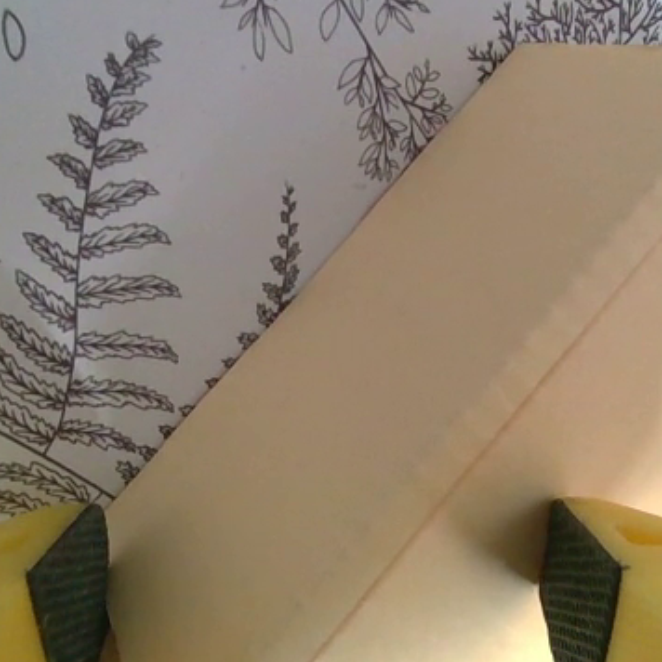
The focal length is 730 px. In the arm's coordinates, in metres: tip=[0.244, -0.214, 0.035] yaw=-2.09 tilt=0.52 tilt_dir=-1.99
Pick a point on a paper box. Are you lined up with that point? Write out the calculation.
Paper box: at (579, 305)
Where the gripper would land: (319, 533)
Gap right in the picture ≈ 0.025 m
Gap up in the picture ≈ 0.033 m
Picture right, in the arm's axes = (cos(yaw), sin(yaw)) = (cos(-2.09), sin(-2.09)) = (-0.496, -0.868)
Picture up, in the arm's axes = (-sin(yaw), cos(yaw)) = (0.868, -0.496)
Move = gap right * picture right + gap up * picture up = 0.025 * (-0.496, -0.868) + 0.033 * (0.868, -0.496) = (0.016, -0.038) m
Target = tip + move = (0.244, -0.214) + (0.016, -0.038) = (0.260, -0.252) m
Distance to move = sqrt(0.016^2 + (-0.038)^2) = 0.041 m
Lined up (within 0.02 m)? 0.041 >= 0.02, so no
